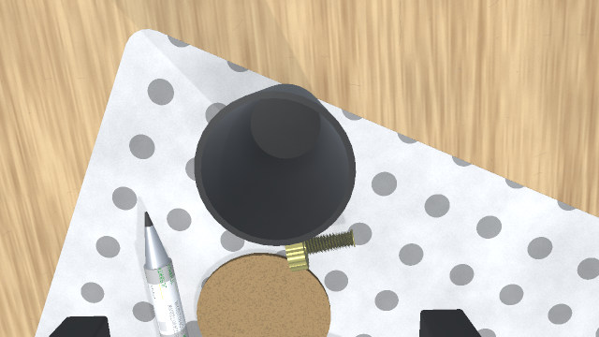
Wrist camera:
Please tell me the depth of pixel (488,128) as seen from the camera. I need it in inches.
12.7 in
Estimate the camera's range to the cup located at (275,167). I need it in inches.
12.3 in
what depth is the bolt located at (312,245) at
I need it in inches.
12.9 in
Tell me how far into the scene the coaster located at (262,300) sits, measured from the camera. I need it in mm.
355 mm
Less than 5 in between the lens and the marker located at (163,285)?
no
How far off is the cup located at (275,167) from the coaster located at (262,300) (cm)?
10.1 cm
